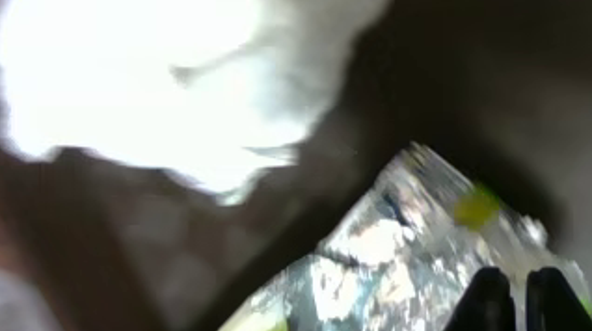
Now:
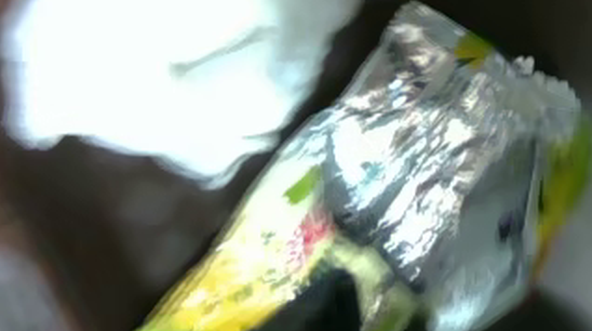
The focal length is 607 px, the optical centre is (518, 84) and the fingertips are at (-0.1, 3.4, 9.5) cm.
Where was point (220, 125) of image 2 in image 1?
[230, 136]
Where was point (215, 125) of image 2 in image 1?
[224, 136]
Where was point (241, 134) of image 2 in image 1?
[255, 147]
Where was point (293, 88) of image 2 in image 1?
[313, 97]
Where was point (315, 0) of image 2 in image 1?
out of view
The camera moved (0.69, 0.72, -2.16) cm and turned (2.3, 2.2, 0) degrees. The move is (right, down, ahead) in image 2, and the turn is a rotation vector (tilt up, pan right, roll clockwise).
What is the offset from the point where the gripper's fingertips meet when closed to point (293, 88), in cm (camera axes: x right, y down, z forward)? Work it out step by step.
Match in image 1: (313, 97)
Lens distortion: small
Corrected for the turn = (313, 97) rotated by (-2.3, -2.2, 0) degrees = (286, 122)
Parallax in y = 122 − 88 = 34 px
Pixels from centre = 122 − 84 = 38 px
Depth = (focal length × move down − pixels from centre × move ahead) / parallax = (607 × 0.72 − 38 × (-2.16)) / 34 = (437.04 − (-82.08)) / 34 = 519.12 / 34 = 15.3 cm
Right of the camera = (x − centre x) × depth / focal length = (293 − 518) × 15.3 / 607 = -5.7 cm
Down from the camera = (y − centre y) × depth / focal length = (88 − 84) × 15.3 / 607 = 0.1 cm
From the fingertips = (right, down, depth) − fingertips = (-5.7, 0.1, 15.3) − (-0.1, 3.4, 9.5) = (-5.6, -3.3, 5.8) cm
Would the fingertips close on that exact spot? no
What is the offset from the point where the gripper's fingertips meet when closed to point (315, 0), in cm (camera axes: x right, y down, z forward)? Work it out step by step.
Match in image 1: out of view, so can't triangulate
Estimated depth ≈ 14.3 cm
Right of the camera = (x − centre x) × depth / focal length = (315 − 518) × 14.3 / 607 = -4.8 cm
Down from the camera = (y − centre y) × depth / focal length = (0 − 84) × 14.3 / 607 = -2.0 cm
From the fingertips = (right, down, depth) − fingertips = (-4.8, -2.0, 14.3) − (-0.1, 3.4, 9.5) = (-4.7, -5.4, 4.8) cm
Would the fingertips close on that exact spot? no
